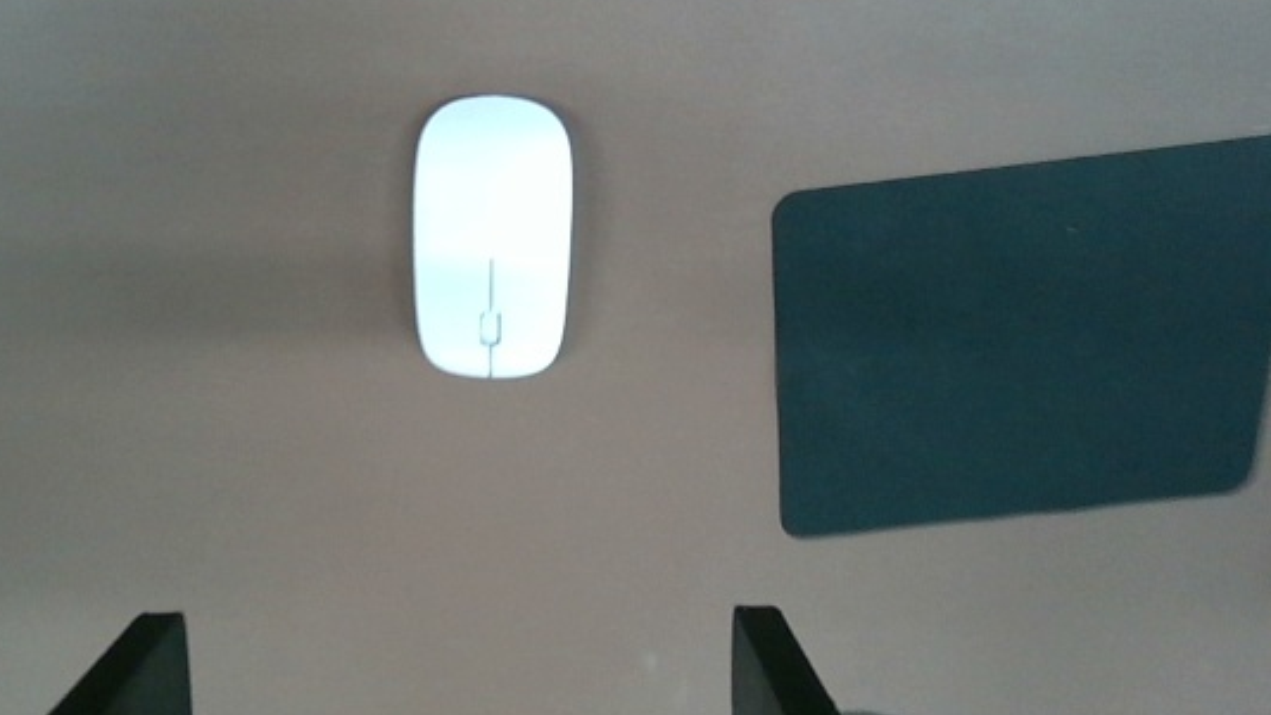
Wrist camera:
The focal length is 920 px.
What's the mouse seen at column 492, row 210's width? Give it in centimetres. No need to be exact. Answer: My estimate is 6 centimetres.
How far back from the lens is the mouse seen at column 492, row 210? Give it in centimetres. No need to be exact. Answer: Depth: 35 centimetres.
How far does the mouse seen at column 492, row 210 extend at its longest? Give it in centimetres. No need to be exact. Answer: Roughly 11 centimetres at its longest.
